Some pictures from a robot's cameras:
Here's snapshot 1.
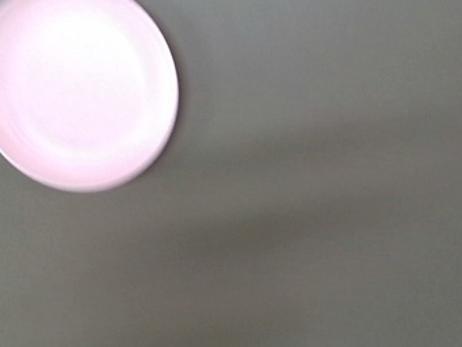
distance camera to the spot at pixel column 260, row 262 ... 556 mm.
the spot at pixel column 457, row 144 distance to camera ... 519 mm.
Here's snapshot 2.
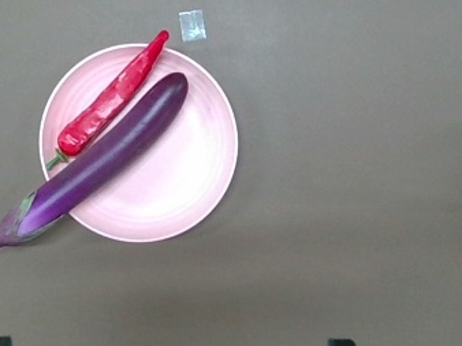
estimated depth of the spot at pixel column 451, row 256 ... 572 mm.
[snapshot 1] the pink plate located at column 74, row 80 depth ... 501 mm.
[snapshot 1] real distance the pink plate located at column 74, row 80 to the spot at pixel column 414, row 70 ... 326 mm.
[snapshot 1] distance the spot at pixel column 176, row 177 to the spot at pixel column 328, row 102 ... 168 mm.
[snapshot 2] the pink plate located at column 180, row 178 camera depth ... 543 mm.
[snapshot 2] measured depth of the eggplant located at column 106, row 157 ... 491 mm.
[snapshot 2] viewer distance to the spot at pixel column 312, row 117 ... 552 mm.
